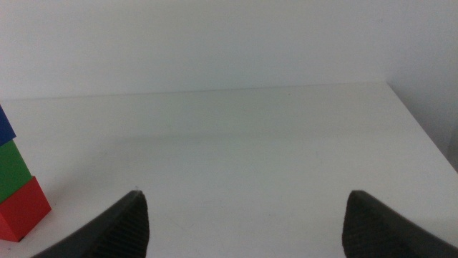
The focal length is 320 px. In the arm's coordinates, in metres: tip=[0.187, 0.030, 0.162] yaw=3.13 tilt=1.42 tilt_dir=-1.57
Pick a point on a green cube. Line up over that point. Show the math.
Green cube: at (15, 173)
Spot straight below the gripper: below the image
Gap right in the image ≈ -0.240 m
Gap up in the image ≈ 0.186 m
Image right, in the arm's axes = (cos(yaw), sin(yaw)) = (cos(3.13), sin(3.13)) = (-1.000, 0.012)
Image up, in the arm's axes = (-sin(yaw), cos(yaw)) = (-0.012, -1.000)
Move = gap right * image right + gap up * image up = -0.240 * (-1.000, 0.012) + 0.186 * (-0.012, -1.000) = (0.238, -0.189) m
Target = tip + move = (0.187, 0.030) + (0.238, -0.189) = (0.425, -0.159) m
Distance to move = sqrt(0.238^2 + (-0.189)^2) = 0.304 m
Lined up to begin with (within 0.02 m)? 0.304 >= 0.02, so no
